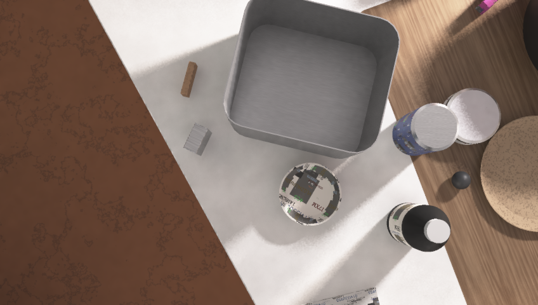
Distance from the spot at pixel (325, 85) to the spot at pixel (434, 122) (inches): 7.7
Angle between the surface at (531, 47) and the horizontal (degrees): 81
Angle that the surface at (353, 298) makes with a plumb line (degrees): 90
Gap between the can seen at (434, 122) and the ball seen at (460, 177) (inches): 2.1
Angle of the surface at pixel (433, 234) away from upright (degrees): 90
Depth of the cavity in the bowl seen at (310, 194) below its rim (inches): 0.8
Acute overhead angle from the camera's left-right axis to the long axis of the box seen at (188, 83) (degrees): 75
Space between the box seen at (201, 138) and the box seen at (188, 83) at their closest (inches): 1.9
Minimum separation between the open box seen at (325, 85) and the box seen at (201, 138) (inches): 1.3
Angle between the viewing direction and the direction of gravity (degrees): 3
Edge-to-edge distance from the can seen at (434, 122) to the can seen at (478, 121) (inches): 0.5
